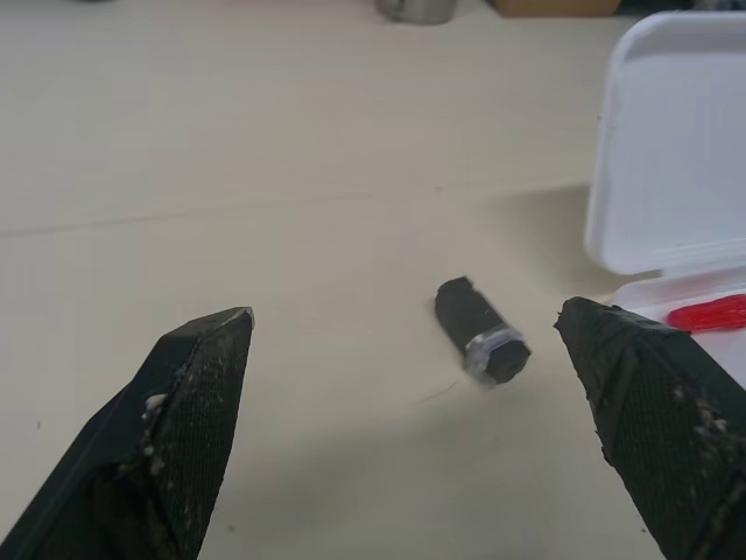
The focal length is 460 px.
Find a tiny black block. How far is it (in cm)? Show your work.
Pixel: (483, 329)
Endpoints: (437, 293), (514, 376)
Span in the image = √((514 − 437)² + (376 − 293)²) = 113 px
True span ≈ 4.1 cm
Depth = focal length × true span ÷ span in the image = 460 × 4.1 ÷ 113 = 16.7 cm
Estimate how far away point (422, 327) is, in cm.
18.1
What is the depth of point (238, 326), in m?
0.092
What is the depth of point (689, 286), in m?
0.191
